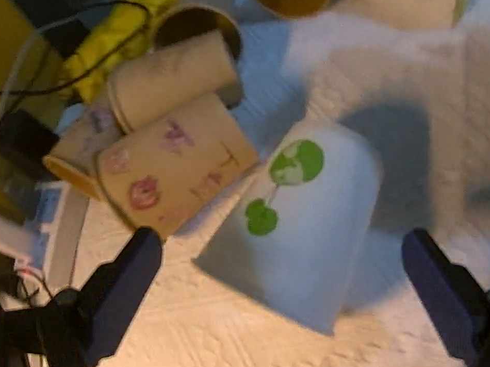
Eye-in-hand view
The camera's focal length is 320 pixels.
Q1. Would the cup be in the half of this photo touching the neighbouring image if the neighbour went on the left?
A1. Yes

Q2. When the cup is dragged toward the photo's centre, which side of it leads, right or left?
A2. Right

